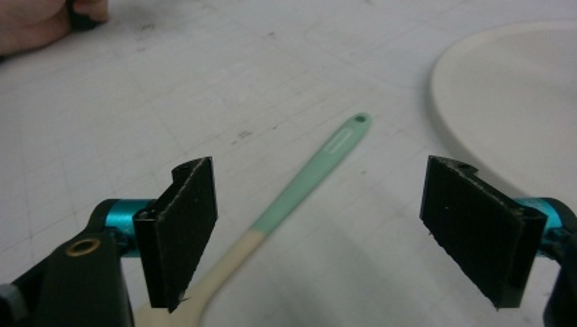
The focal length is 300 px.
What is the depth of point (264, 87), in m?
0.24
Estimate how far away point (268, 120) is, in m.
0.21
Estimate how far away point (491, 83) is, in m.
0.20
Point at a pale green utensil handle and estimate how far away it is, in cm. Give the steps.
Pixel: (331, 153)
Endpoints: (303, 166), (320, 182)
Apparent span = sqrt((320 - 303)^2 + (182 - 166)^2) = 23 px
True span: about 1.5 cm
Depth = focal length * true span / apparent span = 300 * 1.5 / 23 = 19.6 cm
